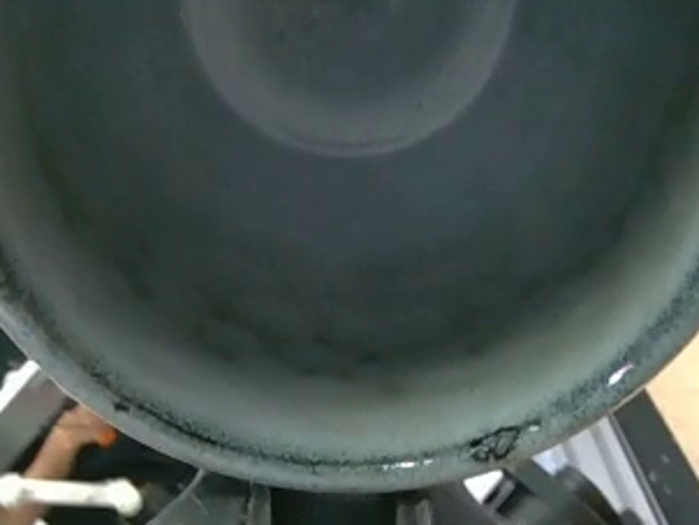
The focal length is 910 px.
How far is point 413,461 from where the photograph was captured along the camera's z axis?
10.3cm

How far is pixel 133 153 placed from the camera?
118 millimetres

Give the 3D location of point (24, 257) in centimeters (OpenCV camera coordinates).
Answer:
(-3.5, 0.0, 9.9)

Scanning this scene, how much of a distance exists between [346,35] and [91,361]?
55 millimetres

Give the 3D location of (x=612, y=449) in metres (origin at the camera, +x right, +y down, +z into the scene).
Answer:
(0.223, 0.160, 0.765)

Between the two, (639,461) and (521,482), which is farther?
(639,461)

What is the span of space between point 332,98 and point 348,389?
4.1 centimetres

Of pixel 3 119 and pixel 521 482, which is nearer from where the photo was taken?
pixel 3 119

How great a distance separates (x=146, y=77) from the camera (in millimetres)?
119

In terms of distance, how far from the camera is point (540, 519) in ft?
1.730

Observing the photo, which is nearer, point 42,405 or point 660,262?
point 660,262

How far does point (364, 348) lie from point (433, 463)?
2.3 centimetres

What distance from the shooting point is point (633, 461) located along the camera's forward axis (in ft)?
2.396

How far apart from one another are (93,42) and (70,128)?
11mm

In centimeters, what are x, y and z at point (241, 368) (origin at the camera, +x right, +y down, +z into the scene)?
(-1.4, 1.4, 11.5)

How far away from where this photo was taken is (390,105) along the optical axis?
12.7cm

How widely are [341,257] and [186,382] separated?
3.1 cm

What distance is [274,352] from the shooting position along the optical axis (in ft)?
0.390

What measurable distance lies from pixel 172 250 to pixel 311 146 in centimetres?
2.4

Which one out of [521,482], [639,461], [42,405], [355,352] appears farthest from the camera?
[42,405]

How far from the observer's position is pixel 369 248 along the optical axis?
0.418 ft

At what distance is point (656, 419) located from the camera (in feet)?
2.457

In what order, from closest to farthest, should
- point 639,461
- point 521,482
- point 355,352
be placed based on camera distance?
point 355,352, point 521,482, point 639,461
